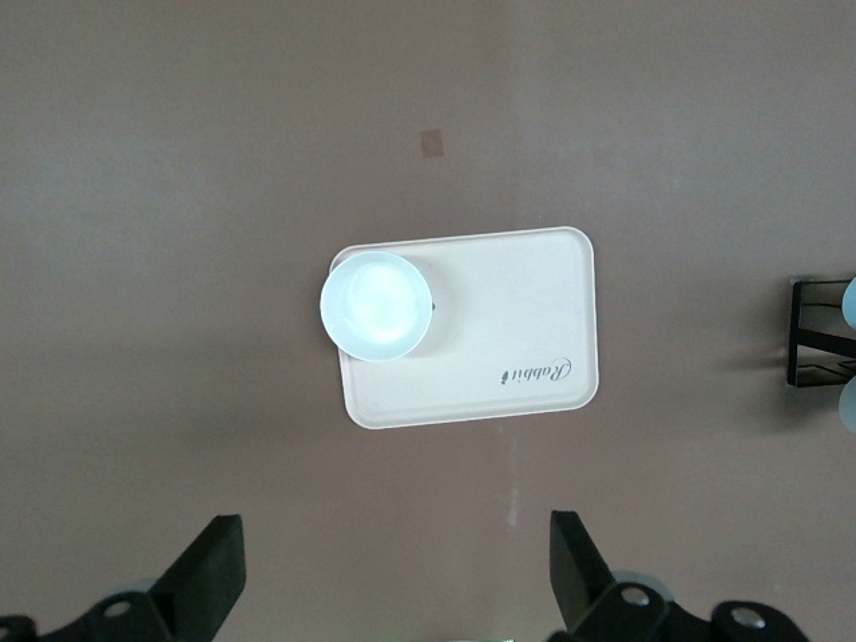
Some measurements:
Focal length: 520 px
The span of the bowl at <376, 294> from edge to edge is 11.9 centimetres.
From where the picture was taken, the bowl at <376, 294> is about 58.7 centimetres away.
